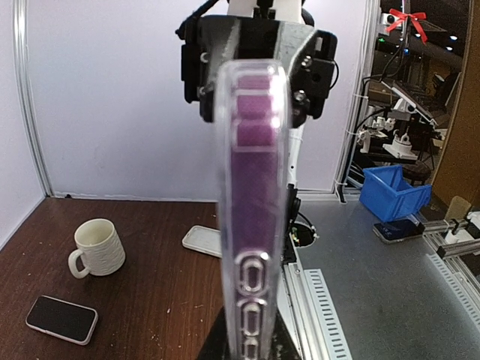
Operator: distance from fingertips to the purple-edged phone at pixel [252, 99]? A rough figure will do. Tell me briefly.
Robot: Looks like 85 millimetres.
Operator: Along the direction of approach, how far does the dark phone at pixel [69, 322] lie ahead of the tips? A rough figure will do. Tell me briefly.
Robot: Roughly 138 millimetres.
Operator: Align with the dark phone at pixel [69, 322]: left or right? Tell me briefly.
Robot: Left.
